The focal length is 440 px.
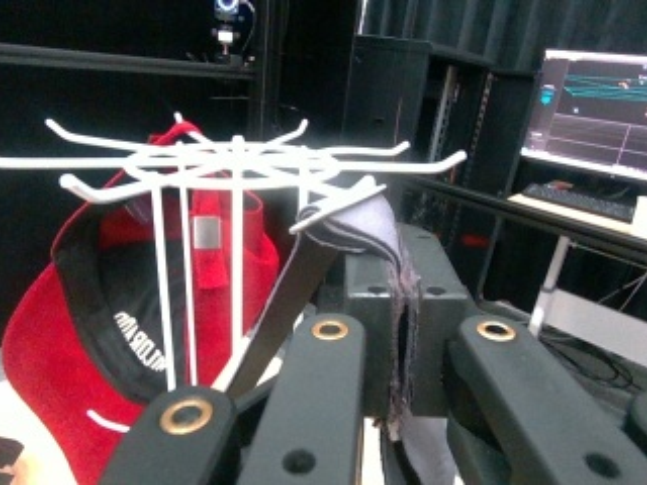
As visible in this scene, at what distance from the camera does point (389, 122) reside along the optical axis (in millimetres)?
1544

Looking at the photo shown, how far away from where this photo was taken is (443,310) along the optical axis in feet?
0.256

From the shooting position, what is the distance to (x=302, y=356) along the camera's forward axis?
0.218 ft

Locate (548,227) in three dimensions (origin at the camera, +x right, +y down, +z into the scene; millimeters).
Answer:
(522, -35, 991)

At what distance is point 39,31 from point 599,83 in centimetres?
153.9

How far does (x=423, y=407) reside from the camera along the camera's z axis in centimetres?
8.2

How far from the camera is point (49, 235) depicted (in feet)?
4.279

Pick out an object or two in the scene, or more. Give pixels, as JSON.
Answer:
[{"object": "grey strap", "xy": [360, 229]}]

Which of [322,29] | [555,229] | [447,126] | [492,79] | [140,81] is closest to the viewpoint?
[555,229]

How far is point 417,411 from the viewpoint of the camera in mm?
83

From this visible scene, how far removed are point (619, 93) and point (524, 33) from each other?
62.4 cm

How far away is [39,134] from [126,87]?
258 millimetres

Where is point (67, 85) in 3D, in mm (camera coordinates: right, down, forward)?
(-658, -405, 1156)

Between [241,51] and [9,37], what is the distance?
0.637m

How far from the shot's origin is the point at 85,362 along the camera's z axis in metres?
0.385

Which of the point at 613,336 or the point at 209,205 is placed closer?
the point at 209,205

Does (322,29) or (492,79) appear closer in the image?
(322,29)

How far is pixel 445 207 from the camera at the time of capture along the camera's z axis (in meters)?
2.046
